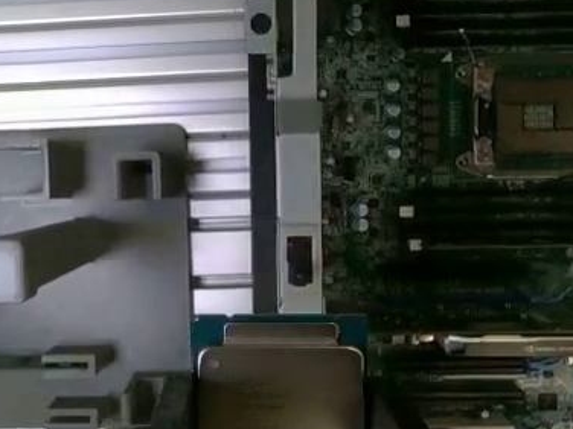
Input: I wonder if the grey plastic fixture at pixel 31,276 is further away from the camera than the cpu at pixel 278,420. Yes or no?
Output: yes
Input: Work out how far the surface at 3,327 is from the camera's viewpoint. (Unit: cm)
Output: about 39.5 cm
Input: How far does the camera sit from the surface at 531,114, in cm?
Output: about 38.7 cm
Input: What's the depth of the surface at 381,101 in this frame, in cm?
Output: about 38.7 cm
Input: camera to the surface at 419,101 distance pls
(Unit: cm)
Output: about 38.6 cm
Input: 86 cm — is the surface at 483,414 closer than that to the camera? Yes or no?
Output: yes
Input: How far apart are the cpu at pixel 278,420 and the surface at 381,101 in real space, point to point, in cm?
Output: about 28.2 cm
